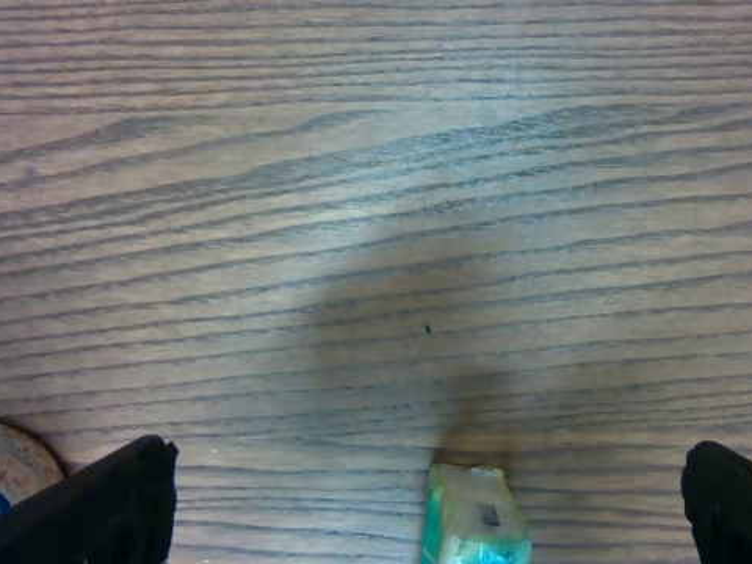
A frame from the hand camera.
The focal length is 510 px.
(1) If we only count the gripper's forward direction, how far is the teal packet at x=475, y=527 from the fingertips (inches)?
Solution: About 1.2 in.
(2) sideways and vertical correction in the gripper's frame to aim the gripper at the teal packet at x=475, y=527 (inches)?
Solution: Right 0.4 in; down 2.1 in.
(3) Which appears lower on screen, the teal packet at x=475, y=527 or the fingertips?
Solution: The teal packet at x=475, y=527.
